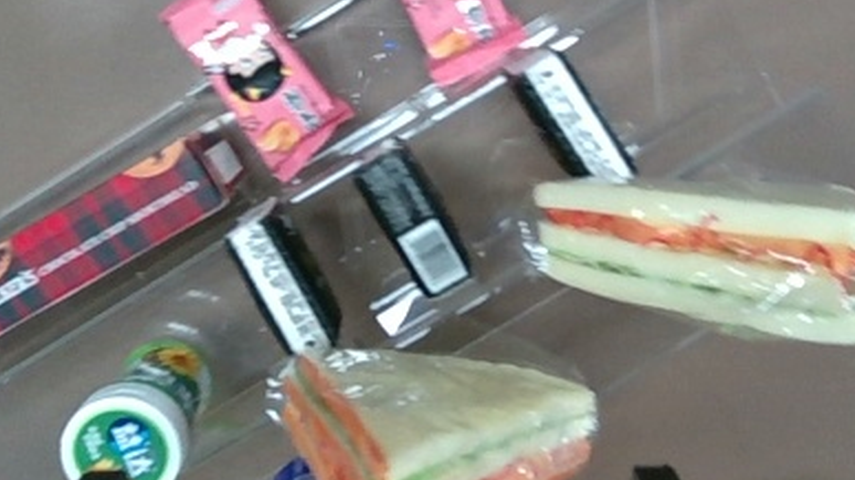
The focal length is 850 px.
Should the TCP slide left or right to align with the sandwich seen at (712, 255)? Use a full sentence.
Relative to the end effector, the sandwich seen at (712, 255) falls on the right.

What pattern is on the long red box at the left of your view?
It has a red and black plaid pattern.

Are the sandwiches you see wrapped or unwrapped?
Wrapped in clear plastic.

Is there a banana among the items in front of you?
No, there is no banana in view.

